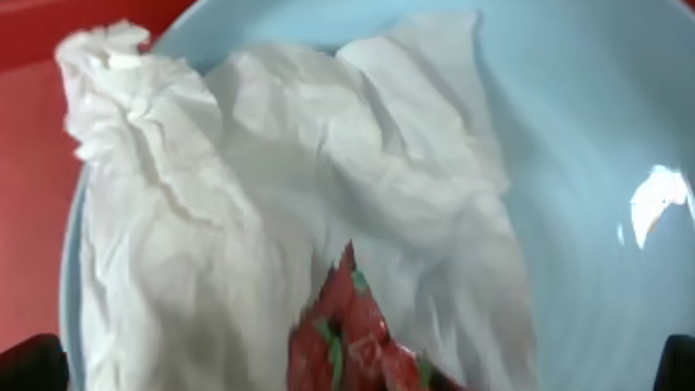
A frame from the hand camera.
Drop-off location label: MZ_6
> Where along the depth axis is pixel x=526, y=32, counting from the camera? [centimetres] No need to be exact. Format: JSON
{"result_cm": 16}
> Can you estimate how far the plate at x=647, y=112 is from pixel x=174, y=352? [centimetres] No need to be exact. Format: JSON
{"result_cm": 13}
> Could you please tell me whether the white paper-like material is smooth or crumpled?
It is crumpled, with many creases and folds.
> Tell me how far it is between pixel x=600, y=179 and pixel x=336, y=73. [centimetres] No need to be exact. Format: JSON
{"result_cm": 8}
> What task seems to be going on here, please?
The gripper seems to be reaching over the dish, possibly to pick up or put down one of the crumpled items.
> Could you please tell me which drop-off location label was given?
The drop-off location label given is MZ_6.
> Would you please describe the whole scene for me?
A shiny light blue dish sits on a red surface, with crumpled white tissue-like material lying in it. At the bottom of the view is a pointed piece of red wrapper-like material with green markings. Dark parts, probably the gripper's fingertips, show at the lower left and right edges.
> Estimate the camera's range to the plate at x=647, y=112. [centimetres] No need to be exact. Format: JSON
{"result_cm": 16}
